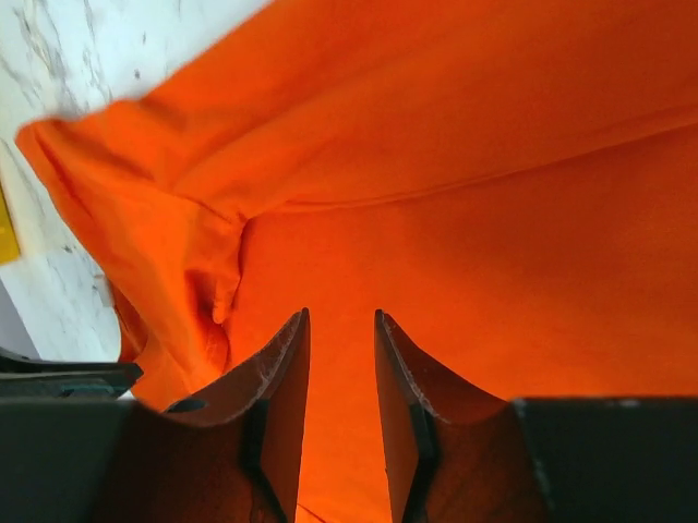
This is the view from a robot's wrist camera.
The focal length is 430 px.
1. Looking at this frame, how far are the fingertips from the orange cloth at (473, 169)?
Roughly 72 mm
